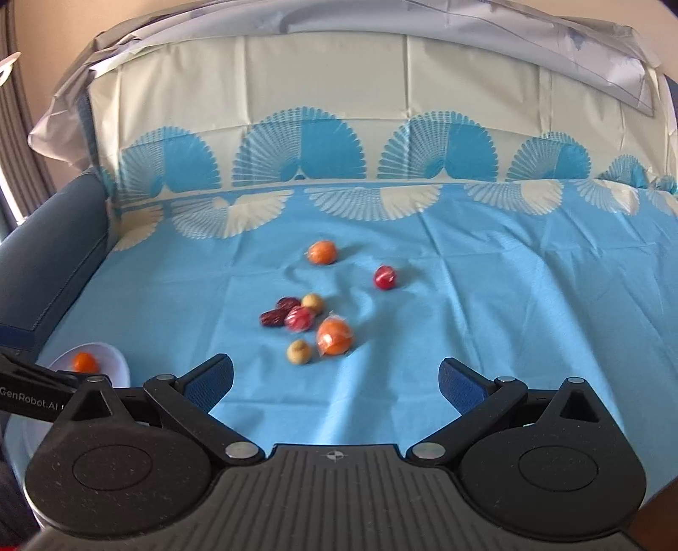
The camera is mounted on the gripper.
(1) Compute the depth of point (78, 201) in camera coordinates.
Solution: 50.5 centimeters
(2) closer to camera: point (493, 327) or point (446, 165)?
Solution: point (493, 327)
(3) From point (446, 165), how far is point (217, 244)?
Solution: 49.0 centimeters
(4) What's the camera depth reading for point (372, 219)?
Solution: 54.4 centimeters
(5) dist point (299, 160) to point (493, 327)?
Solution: 48.1 centimeters
